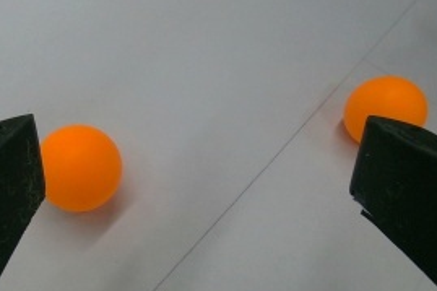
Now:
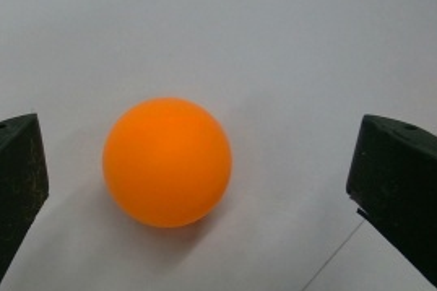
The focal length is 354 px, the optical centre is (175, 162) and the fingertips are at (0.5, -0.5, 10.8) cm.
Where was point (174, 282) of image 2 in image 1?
[93, 252]
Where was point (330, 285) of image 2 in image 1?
[210, 246]
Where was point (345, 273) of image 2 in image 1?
[221, 239]
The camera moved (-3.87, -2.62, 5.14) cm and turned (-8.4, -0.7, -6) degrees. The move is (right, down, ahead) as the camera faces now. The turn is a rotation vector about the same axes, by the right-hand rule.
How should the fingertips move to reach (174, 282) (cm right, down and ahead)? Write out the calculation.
Same point in image 1: (93, 252)
Lens distortion: small
Corrected for the turn = (93, 252) rotated by (8.4, 0.7, 6) degrees = (93, 190)
Parallax in y = 190 - 282 = -92 px
Pixels from centre = 190 - 162 = 28 px
Depth = (focal length * move down - pixels from centre * move ahead) / parallax = (354 * (-2.62) - 28 * 5.14) / (-92) = (-927.48 - 143.92) / (-92) = -1071.4 / (-92) = 11.6 cm
Right of the camera = (x - centre x) * depth / focal length = (174 - 175) * 11.6 / 354 = 0.0 cm
Down from the camera = (y - centre y) * depth / focal length = (282 - 162) * 11.6 / 354 = 3.9 cm
Offset = (right, down, depth) - fingertips = (0.0, 3.9, 11.6) - (0.5, -0.5, 10.8) = (-0.5, 4.4, 0.8) cm
Between the fingers? no
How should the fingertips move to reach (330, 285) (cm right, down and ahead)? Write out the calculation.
Same point in image 1: (210, 246)
Lens distortion: small
Corrected for the turn = (210, 246) rotated by (8.4, 0.7, 6) degrees = (207, 196)
Parallax in x = 207 - 330 = -123 px
Pixels from centre = 207 - 175 = 32 px
Depth = (focal length * move right - pixels from centre * move ahead) / parallax = (354 * (-3.87) - 32 * 5.14) / (-123) = (-1369.98 - 164.48) / (-123) = -1534.46 / (-123) = 12.5 cm
Right of the camera = (x - centre x) * depth / focal length = (330 - 175) * 12.5 / 354 = 5.5 cm
Down from the camera = (y - centre y) * depth / focal length = (285 - 162) * 12.5 / 354 = 4.3 cm
Offset = (right, down, depth) - fingertips = (5.5, 4.3, 12.5) - (0.5, -0.5, 10.8) = (5.0, 4.8, 1.7) cm
Between the fingers? no
